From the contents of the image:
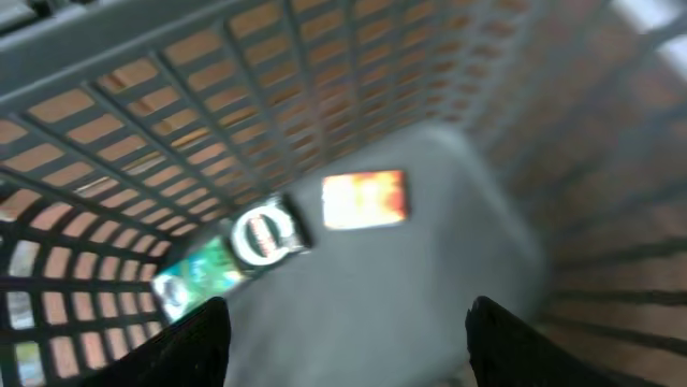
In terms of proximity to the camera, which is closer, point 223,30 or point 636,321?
point 223,30

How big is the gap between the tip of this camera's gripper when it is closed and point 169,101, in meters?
0.176

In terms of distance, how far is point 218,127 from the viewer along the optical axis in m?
0.244

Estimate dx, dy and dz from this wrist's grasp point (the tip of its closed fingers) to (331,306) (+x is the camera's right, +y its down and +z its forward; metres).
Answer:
(-0.014, 0.076, 0.242)

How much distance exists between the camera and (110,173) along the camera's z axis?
235 mm

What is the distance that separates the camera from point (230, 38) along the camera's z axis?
0.189 metres

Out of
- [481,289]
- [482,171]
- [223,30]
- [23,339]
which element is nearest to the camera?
[223,30]

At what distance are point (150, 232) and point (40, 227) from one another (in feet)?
0.288

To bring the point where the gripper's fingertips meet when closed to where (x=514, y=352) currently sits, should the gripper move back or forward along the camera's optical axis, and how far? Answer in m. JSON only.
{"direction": "back", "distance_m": 0.025}

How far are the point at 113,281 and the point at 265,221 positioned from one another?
5.36 inches

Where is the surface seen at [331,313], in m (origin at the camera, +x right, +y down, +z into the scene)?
(-0.015, 0.115, 0.335)

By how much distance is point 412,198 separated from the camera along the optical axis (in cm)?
36.4

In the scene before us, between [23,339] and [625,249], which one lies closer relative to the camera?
[23,339]

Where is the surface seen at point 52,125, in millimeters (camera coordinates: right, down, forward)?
(-157, -37, 184)

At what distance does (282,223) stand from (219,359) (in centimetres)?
25.4

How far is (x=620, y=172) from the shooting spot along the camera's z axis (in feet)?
0.724

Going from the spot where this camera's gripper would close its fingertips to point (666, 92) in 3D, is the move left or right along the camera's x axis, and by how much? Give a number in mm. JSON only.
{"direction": "right", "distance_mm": 165}

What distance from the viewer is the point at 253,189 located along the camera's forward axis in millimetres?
337

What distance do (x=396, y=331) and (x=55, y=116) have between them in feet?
0.983

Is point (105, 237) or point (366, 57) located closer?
point (366, 57)

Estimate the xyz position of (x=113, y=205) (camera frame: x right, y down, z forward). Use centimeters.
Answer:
(-17.8, 0.9, 26.4)

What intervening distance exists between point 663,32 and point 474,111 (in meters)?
0.167

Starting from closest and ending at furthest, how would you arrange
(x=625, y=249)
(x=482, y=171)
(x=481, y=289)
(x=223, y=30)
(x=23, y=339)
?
1. (x=223, y=30)
2. (x=23, y=339)
3. (x=625, y=249)
4. (x=481, y=289)
5. (x=482, y=171)

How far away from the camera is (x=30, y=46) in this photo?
14.9cm

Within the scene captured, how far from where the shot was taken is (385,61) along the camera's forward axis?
0.869ft

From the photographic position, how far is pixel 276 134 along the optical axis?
28.1 cm

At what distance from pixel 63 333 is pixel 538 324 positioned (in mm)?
373
